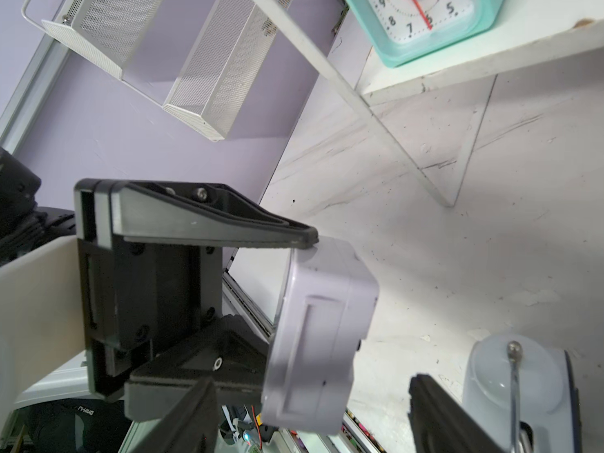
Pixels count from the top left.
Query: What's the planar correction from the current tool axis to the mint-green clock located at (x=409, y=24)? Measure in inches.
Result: 2.0 inches right / 4.6 inches up
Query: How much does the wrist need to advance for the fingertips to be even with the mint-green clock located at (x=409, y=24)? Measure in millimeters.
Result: 115 millimeters
